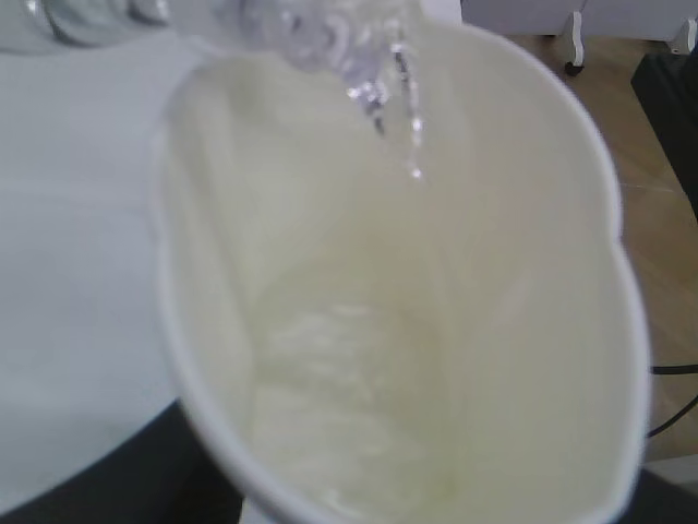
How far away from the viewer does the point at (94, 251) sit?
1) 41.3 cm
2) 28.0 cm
2
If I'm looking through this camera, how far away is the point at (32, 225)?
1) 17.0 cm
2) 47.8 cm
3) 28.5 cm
3
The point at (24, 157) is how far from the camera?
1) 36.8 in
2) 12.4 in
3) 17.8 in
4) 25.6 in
2
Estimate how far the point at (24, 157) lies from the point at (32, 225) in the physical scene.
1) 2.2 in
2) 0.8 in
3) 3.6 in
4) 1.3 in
1
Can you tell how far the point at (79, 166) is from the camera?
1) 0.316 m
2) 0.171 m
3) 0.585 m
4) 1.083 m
1
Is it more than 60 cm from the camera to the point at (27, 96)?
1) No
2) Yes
1
